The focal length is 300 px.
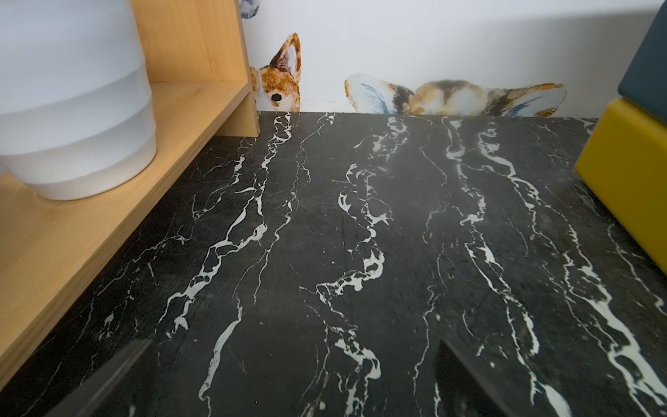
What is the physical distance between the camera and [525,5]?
1.223 feet

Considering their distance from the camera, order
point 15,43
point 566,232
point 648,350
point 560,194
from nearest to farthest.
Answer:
point 15,43 → point 648,350 → point 566,232 → point 560,194

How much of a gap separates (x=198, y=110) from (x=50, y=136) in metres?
0.159

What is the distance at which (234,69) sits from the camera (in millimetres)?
343

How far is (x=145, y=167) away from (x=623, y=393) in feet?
1.066

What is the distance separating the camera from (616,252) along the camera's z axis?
259 millimetres

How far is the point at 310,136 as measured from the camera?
0.395 metres

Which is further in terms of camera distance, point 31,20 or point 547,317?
point 547,317

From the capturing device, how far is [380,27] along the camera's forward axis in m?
0.400

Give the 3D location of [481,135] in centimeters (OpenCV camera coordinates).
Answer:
(18.0, -8.6, 38.9)

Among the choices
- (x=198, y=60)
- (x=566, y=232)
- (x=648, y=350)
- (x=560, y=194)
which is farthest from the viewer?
(x=198, y=60)

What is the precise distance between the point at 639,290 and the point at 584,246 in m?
0.039

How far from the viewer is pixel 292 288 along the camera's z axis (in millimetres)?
229

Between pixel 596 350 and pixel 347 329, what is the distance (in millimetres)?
147

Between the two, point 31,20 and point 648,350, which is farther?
point 648,350

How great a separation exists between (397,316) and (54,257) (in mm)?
212

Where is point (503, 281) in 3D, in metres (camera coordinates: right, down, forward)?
(0.121, 0.049, 0.238)

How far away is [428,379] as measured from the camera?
18.9 centimetres

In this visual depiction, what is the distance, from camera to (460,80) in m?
0.432

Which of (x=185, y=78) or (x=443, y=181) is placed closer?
(x=443, y=181)

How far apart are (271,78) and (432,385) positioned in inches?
16.75

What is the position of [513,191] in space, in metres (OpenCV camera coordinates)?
(0.171, -0.016, 0.311)

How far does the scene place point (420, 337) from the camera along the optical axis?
207mm
